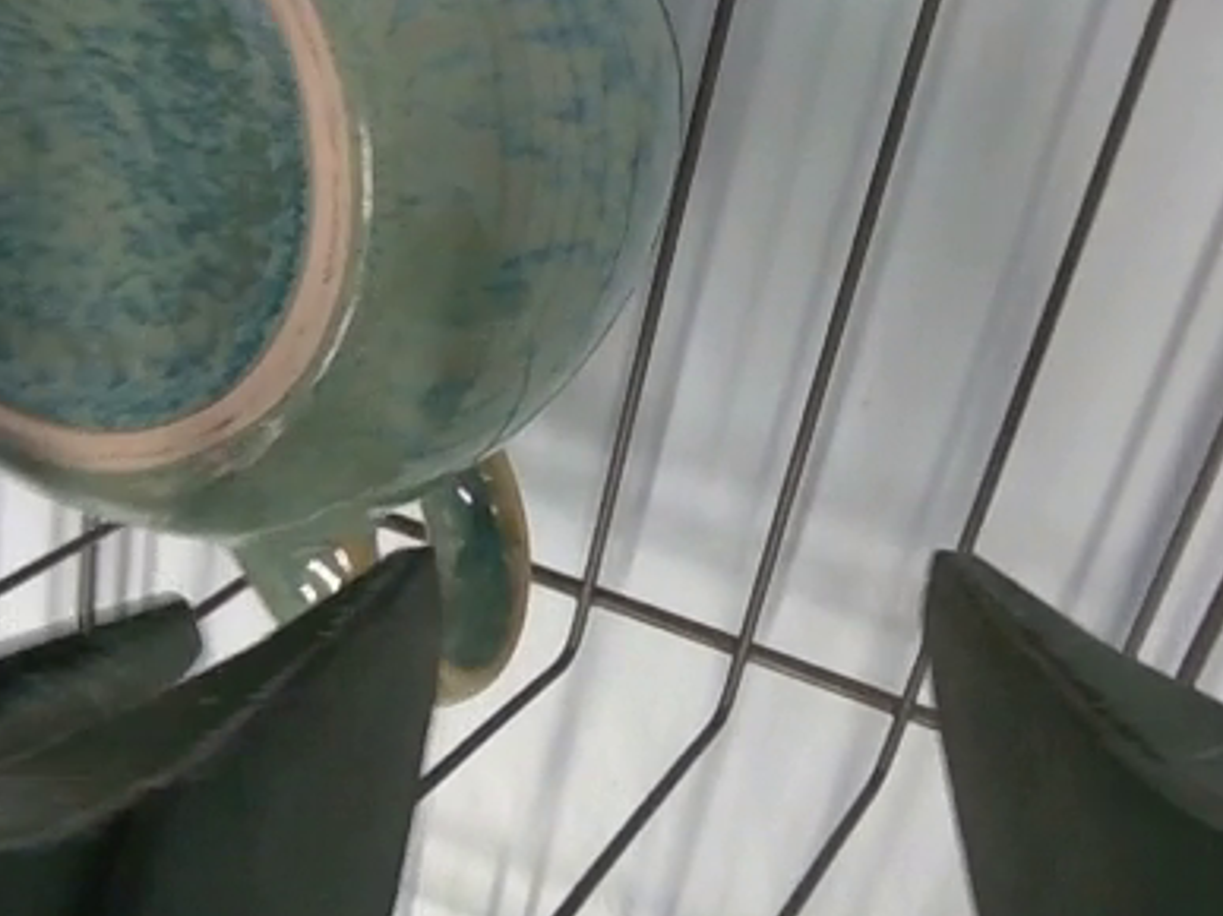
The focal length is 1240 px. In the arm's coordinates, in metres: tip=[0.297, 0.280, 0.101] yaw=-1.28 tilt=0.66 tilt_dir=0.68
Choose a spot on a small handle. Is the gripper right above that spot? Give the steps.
Small handle: pixel (475, 566)
Spot straight below the gripper: (813, 408)
Offset right in the picture: about -0.035 m
Offset up in the picture: about -0.009 m
Picture right, in the arm's axes = (cos(yaw), sin(yaw)) = (cos(-1.28), sin(-1.28)) = (0.287, -0.958)
Picture up, in the arm's axes = (-sin(yaw), cos(yaw)) = (0.958, 0.287)
Move = offset right * picture right + offset up * picture up = -0.035 * (0.287, -0.958) + (-0.009) * (0.958, 0.287) = (-0.019, 0.031) m
Target = tip + move = (0.297, 0.280) + (-0.019, 0.031) = (0.278, 0.311) m
Distance to move = sqrt((-0.019)^2 + 0.031^2) = 0.036 m
Lined up (within 0.02 m)? 0.036 >= 0.02, so no
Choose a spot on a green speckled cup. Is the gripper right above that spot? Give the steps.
Green speckled cup: pixel (210, 61)
Spot straight below the gripper: (813, 408)
Offset right in the picture: about -0.038 m
Offset up in the picture: about 0.059 m
Picture right, in the arm's axes = (cos(yaw), sin(yaw)) = (cos(-1.28), sin(-1.28)) = (0.287, -0.958)
Picture up, in the arm's axes = (-sin(yaw), cos(yaw)) = (0.958, 0.287)
Move = offset right * picture right + offset up * picture up = -0.038 * (0.287, -0.958) + 0.059 * (0.958, 0.287) = (0.046, 0.053) m
Target = tip + move = (0.297, 0.280) + (0.046, 0.053) = (0.343, 0.333) m
Distance to move = sqrt(0.046^2 + 0.053^2) = 0.070 m
Lined up (within 0.02 m)? 0.070 >= 0.02, so no
